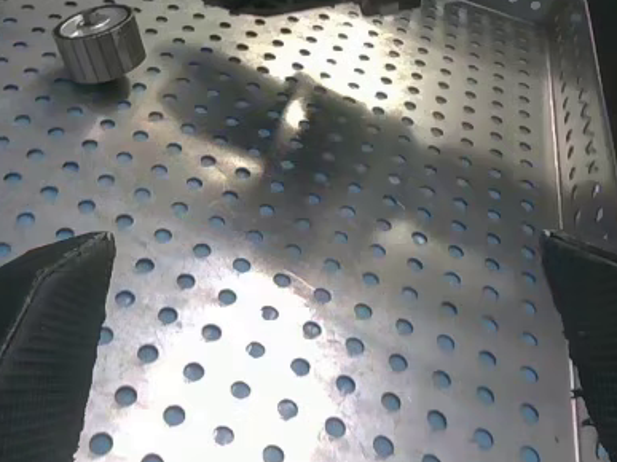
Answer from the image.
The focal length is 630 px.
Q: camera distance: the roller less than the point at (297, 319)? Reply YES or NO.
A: NO.
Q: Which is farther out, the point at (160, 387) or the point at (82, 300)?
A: The point at (160, 387).
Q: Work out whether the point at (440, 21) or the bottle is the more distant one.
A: This image doesn't seem to have a bottle in it.
